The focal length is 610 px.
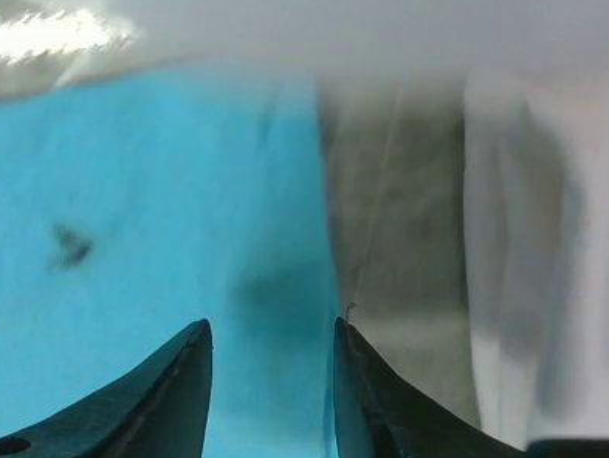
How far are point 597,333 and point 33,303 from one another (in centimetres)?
14.4

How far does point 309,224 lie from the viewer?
0.517 ft

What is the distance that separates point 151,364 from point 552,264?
0.304 ft

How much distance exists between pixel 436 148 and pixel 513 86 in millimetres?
24

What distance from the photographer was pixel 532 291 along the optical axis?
15.0 cm

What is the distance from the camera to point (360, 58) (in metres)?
0.14

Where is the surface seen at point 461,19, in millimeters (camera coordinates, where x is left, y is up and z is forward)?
(-35, 47, 141)

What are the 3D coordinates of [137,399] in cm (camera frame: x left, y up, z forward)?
(2.6, -2.7, 9.4)

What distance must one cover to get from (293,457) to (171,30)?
124mm

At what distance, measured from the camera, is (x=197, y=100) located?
146 mm

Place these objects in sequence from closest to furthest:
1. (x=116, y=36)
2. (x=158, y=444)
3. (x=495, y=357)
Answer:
(x=158, y=444) → (x=116, y=36) → (x=495, y=357)

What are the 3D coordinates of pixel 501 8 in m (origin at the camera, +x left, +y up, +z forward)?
(-0.044, 0.050, 0.141)

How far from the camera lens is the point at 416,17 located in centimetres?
14.1

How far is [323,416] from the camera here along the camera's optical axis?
177 millimetres

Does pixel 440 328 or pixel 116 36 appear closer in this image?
pixel 116 36

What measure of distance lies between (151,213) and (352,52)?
0.208 feet

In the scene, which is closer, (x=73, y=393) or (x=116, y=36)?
(x=116, y=36)

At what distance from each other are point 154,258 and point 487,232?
0.281ft

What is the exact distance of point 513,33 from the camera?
0.465 ft

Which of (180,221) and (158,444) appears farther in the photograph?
(180,221)

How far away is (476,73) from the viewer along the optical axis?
14.1 cm

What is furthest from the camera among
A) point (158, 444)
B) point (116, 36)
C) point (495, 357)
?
point (495, 357)

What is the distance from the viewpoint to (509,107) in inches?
5.28
